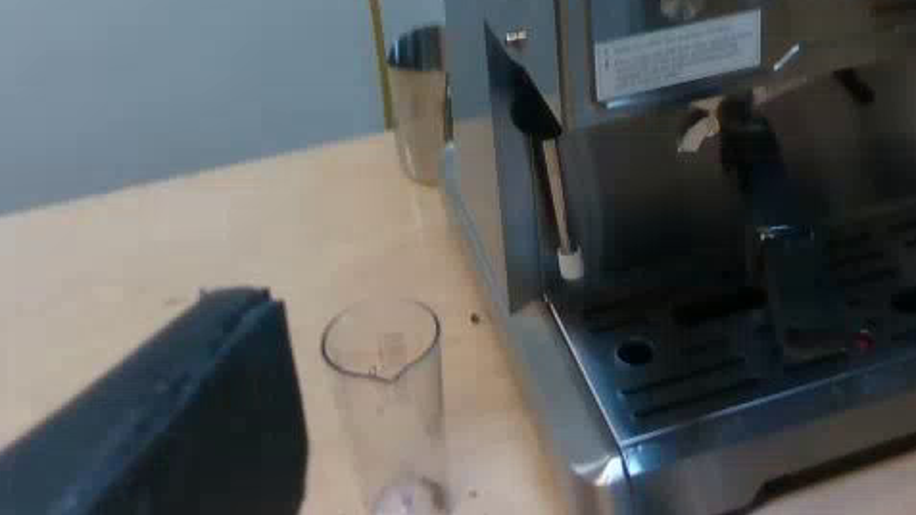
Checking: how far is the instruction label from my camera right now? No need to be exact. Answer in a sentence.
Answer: The camera is 45 cm from the instruction label.
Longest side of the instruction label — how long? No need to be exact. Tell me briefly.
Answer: close to 7 cm
